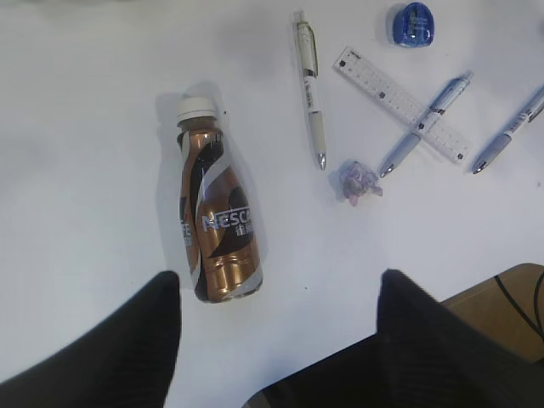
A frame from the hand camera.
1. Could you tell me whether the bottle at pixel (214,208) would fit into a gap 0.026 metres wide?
Nope
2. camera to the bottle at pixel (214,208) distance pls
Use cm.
The bottle at pixel (214,208) sits about 32.3 centimetres away.
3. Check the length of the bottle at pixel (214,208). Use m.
around 0.162 metres
